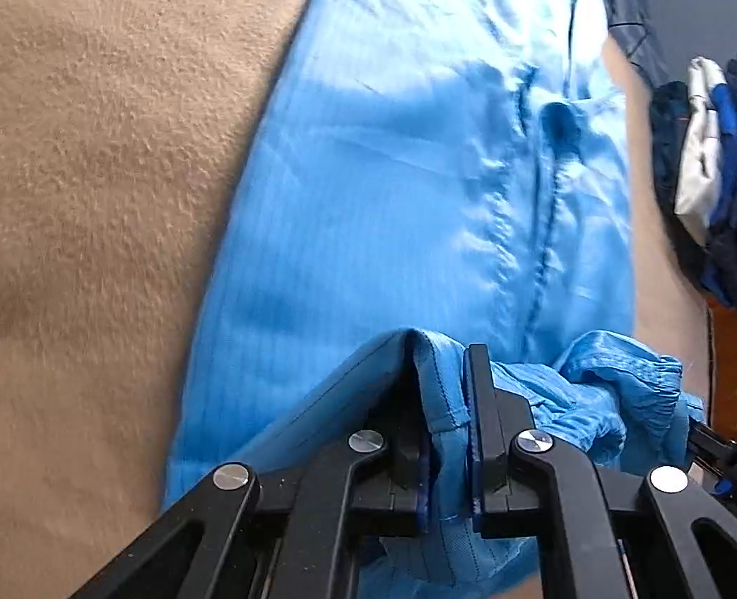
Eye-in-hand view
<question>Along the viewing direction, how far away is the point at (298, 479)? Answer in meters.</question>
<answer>0.080 meters or so.</answer>
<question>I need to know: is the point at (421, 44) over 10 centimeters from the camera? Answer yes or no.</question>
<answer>yes</answer>
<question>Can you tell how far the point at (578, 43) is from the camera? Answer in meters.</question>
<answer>About 0.338 meters from the camera.</answer>
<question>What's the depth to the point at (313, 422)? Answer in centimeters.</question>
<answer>Estimated at 10.8 centimeters.</answer>
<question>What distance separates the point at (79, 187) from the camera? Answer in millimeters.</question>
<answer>Roughly 120 millimeters from the viewpoint.</answer>
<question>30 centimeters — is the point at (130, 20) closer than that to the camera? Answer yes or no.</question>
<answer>yes</answer>
